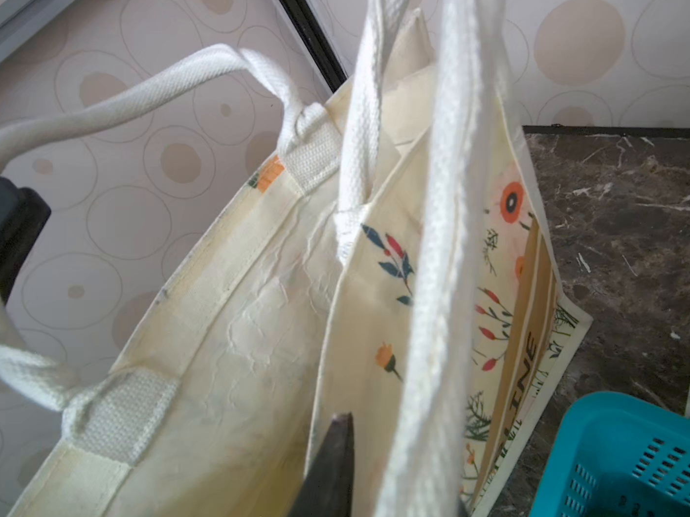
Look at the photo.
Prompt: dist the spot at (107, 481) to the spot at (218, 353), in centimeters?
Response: 6.1 cm

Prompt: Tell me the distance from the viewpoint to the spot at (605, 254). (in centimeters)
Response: 34.2 cm

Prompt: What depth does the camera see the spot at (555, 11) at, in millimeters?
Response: 381 mm

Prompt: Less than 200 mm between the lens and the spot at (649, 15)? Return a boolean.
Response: false

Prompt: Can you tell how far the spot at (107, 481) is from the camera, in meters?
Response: 0.146 m

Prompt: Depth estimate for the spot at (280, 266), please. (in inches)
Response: 7.5 in

